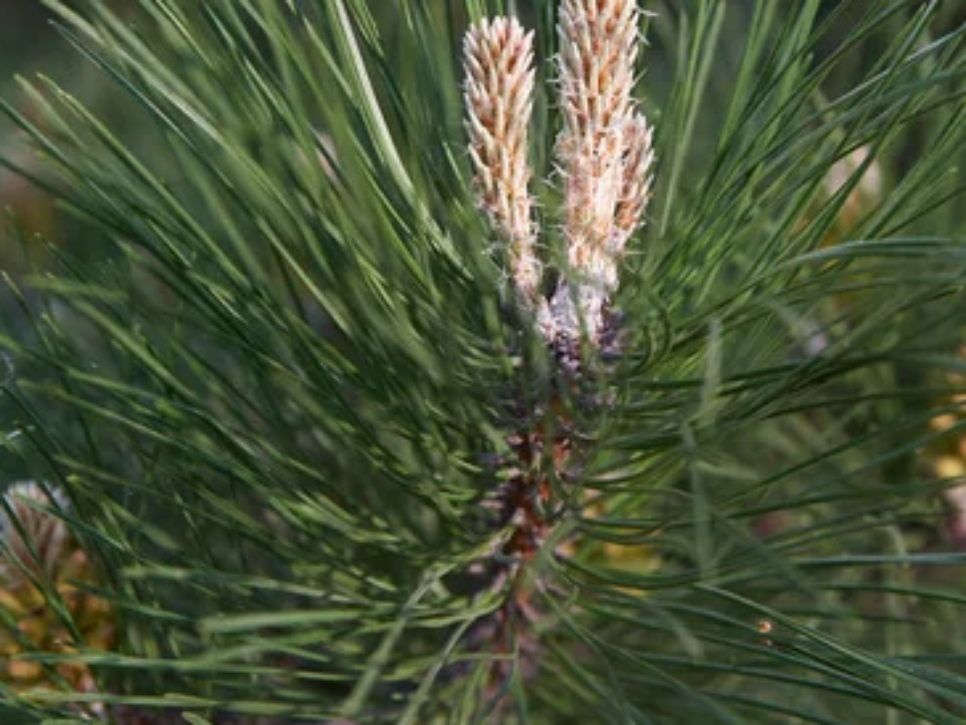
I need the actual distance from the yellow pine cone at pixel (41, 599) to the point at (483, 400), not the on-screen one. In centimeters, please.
10.1 cm
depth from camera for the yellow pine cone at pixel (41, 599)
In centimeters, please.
43.5 cm
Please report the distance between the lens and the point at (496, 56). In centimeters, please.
40.1 cm
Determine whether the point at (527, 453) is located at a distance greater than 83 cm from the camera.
no
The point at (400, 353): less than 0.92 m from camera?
yes
